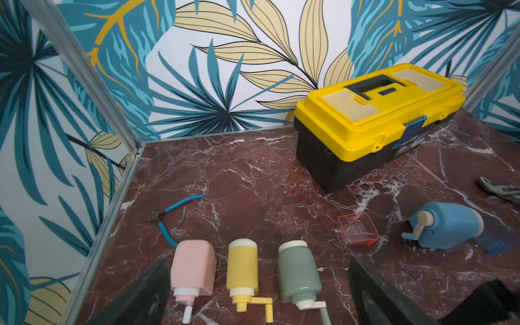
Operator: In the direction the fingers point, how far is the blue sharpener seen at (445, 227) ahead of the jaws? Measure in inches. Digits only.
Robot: 6.5
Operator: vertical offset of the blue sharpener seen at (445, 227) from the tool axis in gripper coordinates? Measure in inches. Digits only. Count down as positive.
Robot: 5.7
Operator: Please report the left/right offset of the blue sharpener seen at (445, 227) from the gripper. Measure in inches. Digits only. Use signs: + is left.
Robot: -12.4
